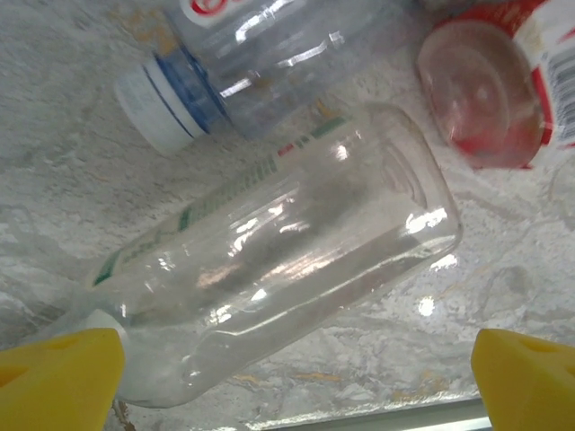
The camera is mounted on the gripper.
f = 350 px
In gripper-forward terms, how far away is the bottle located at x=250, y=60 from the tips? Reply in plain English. The forward offset of the bottle located at x=250, y=60 from the gripper's fingertips along the tool axis is 5.6 centimetres.
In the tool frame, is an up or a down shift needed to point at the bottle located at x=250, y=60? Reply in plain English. In the gripper's frame, pointing straight at the bottle located at x=250, y=60 requires the gripper to move up.
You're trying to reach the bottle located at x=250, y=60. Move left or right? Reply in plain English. To line up with the bottle located at x=250, y=60, the gripper must shift left.
